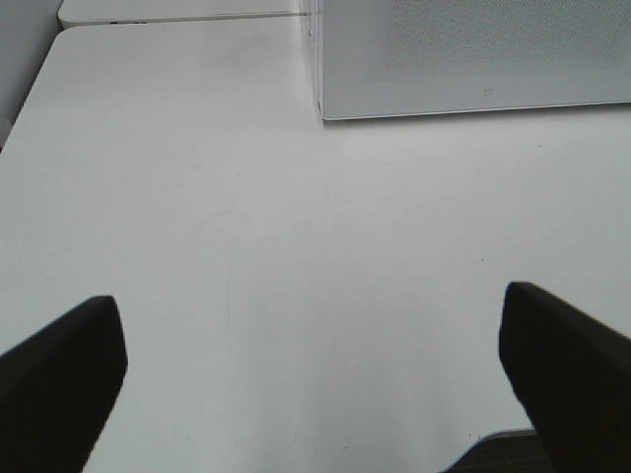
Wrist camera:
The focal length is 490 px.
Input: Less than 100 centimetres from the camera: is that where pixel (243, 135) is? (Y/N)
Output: Y
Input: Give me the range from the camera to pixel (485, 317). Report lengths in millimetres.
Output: 373 millimetres
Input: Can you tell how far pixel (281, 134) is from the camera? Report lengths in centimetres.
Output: 51.1 centimetres
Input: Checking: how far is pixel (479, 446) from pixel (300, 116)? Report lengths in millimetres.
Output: 354 millimetres
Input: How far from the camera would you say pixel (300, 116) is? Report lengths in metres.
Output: 0.528 metres
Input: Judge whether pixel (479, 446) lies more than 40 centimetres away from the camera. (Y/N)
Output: N
